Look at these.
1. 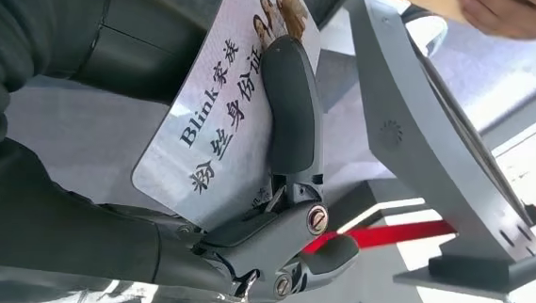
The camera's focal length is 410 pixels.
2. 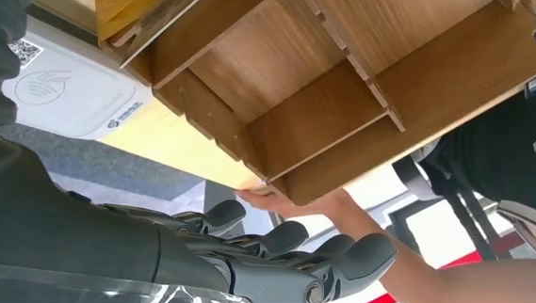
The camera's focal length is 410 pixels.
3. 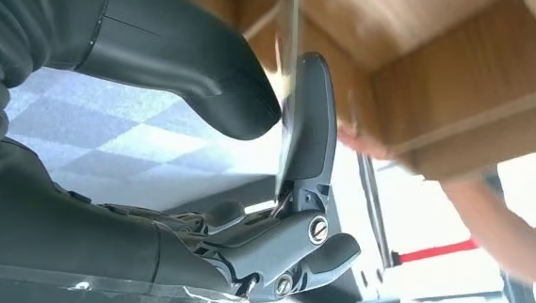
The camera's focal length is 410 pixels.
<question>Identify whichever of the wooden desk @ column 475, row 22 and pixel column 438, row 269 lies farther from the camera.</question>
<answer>Pixel column 438, row 269.</answer>
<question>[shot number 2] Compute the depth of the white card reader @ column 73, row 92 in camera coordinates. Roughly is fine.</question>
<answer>~0.3 m.</answer>
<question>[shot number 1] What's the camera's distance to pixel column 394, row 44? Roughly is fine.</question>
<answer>~1.4 m.</answer>
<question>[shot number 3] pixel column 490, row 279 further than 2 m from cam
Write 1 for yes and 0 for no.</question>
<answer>1</answer>
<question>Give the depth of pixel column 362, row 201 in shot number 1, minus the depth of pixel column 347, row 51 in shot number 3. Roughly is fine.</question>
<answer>3.1 m.</answer>
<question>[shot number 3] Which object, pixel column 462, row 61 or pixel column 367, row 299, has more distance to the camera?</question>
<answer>Pixel column 367, row 299.</answer>
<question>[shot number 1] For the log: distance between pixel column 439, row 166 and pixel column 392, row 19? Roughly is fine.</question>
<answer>~0.6 m.</answer>
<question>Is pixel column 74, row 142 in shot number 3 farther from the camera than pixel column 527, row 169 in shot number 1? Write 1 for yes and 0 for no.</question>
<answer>0</answer>
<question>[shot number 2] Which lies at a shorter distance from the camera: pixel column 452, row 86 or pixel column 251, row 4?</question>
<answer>Pixel column 251, row 4.</answer>
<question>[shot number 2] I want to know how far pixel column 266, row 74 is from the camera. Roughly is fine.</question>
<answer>~0.3 m.</answer>
